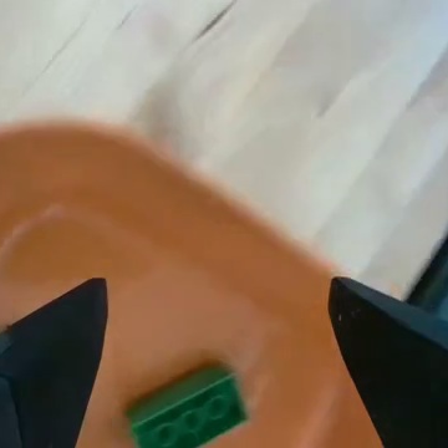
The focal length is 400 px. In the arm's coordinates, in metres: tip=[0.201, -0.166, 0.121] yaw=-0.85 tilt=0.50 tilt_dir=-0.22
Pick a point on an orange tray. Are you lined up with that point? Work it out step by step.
Orange tray: pixel (51, 205)
Spot straight below the gripper: (92, 244)
Error right in the picture ≈ -0.023 m
Error up in the picture ≈ 0.024 m
Picture right, in the arm's axes = (cos(yaw), sin(yaw)) = (cos(-0.85), sin(-0.85)) = (0.660, -0.751)
Picture up, in the arm's axes = (-sin(yaw), cos(yaw)) = (0.751, 0.660)
Move = error right * picture right + error up * picture up = -0.023 * (0.660, -0.751) + 0.024 * (0.751, 0.660) = (0.003, 0.033) m
New position = tip + move = (0.201, -0.166) + (0.003, 0.033) = (0.204, -0.133) m
Length of the move = sqrt(0.003^2 + 0.033^2) = 0.033 m
Lined up (within 0.02 m)? 0.033 >= 0.02, so no
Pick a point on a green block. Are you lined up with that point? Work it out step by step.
Green block: pixel (192, 411)
Spot straight below the gripper: (92, 244)
Error right in the picture ≈ 0.060 m
Error up in the picture ≈ -0.110 m
Picture right, in the arm's axes = (cos(yaw), sin(yaw)) = (cos(-0.85), sin(-0.85)) = (0.660, -0.751)
Picture up, in the arm's axes = (-sin(yaw), cos(yaw)) = (0.751, 0.660)
Move = error right * picture right + error up * picture up = 0.060 * (0.660, -0.751) + (-0.110) * (0.751, 0.660) = (-0.043, -0.118) m
New position = tip + move = (0.201, -0.166) + (-0.043, -0.118) = (0.158, -0.284) m
Length of the move = sqrt((-0.043)^2 + (-0.118)^2) = 0.126 m
Lined up (within 0.02 m)? 0.126 >= 0.02, so no
